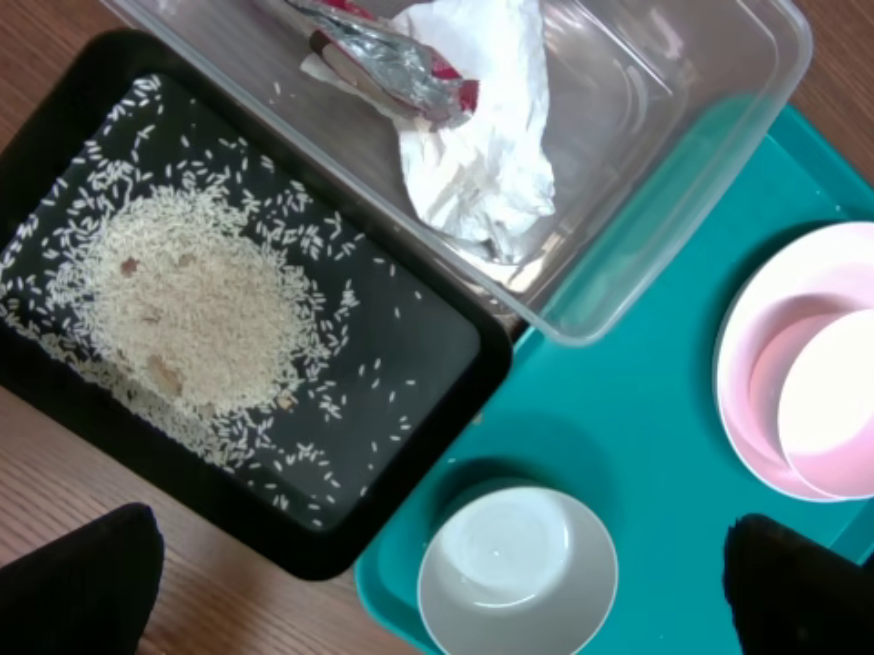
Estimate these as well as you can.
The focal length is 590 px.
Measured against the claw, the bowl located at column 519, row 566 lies right.
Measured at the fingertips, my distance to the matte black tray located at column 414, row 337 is twenty-seven centimetres.
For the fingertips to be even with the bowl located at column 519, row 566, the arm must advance twenty-one centimetres.
